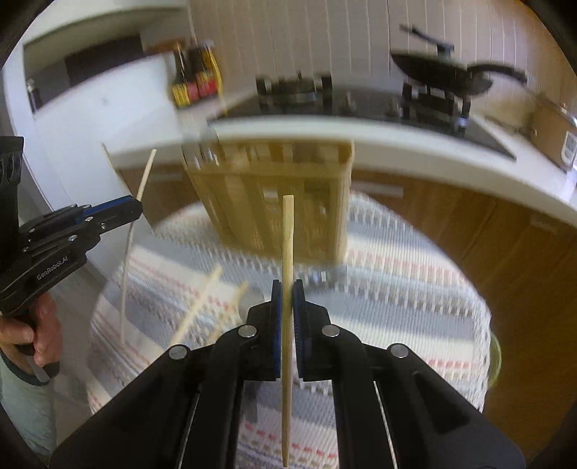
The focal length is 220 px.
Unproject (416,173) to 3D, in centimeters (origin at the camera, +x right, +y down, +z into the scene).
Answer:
(21.5, -10.2, 31.7)

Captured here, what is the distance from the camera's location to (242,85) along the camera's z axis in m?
0.810

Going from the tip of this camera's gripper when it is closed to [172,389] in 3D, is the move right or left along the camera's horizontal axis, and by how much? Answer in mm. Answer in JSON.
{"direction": "left", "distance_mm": 34}

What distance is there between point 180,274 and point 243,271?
106mm

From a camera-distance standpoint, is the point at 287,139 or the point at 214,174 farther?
the point at 287,139

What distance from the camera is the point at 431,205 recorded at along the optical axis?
0.366 meters

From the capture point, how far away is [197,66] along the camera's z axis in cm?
62.9

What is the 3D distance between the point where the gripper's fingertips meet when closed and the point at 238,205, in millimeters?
152

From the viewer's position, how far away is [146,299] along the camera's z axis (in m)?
0.287

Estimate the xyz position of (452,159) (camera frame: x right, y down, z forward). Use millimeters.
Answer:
(268, -121, 272)

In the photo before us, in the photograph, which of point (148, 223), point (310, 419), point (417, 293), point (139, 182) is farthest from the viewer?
point (148, 223)

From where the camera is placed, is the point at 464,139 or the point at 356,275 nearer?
the point at 356,275

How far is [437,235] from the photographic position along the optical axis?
41.4 centimetres

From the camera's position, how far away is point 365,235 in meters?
0.316

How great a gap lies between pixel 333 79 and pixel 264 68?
28.8cm

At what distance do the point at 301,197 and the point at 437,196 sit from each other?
30.3 centimetres

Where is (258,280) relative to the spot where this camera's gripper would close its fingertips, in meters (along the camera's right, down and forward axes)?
(-0.040, 0.025, 0.162)

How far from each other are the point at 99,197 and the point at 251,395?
26.42 inches

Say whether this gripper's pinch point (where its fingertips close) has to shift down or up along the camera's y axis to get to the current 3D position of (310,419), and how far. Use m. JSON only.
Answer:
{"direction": "down", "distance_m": 0.152}

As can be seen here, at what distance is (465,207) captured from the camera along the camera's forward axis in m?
0.341

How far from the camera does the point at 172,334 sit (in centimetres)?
24.6

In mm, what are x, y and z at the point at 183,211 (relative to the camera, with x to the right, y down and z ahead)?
(-213, -46, 417)

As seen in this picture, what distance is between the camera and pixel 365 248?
0.988 ft

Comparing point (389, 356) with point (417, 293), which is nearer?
point (389, 356)

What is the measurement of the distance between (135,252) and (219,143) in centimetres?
27.4

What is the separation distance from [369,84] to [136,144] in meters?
0.835

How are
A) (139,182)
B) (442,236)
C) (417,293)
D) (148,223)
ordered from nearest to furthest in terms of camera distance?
(417,293) < (442,236) < (139,182) < (148,223)
